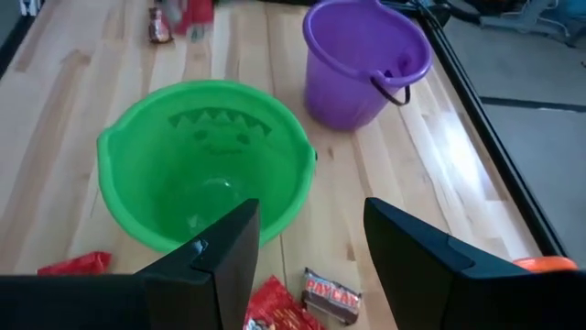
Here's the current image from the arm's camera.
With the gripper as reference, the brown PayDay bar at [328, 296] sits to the right.
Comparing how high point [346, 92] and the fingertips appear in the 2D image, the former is higher.
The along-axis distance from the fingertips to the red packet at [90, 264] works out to 14.1 centimeters.
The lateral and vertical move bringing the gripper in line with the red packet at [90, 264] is 20.9 centimeters left and 13.9 centimeters down.
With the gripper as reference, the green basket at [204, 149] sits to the left.
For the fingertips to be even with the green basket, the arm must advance 23.1 centimeters.
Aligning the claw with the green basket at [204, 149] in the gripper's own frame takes 11.2 centimeters left and 5.1 centimeters down.
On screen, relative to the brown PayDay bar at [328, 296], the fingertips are higher.
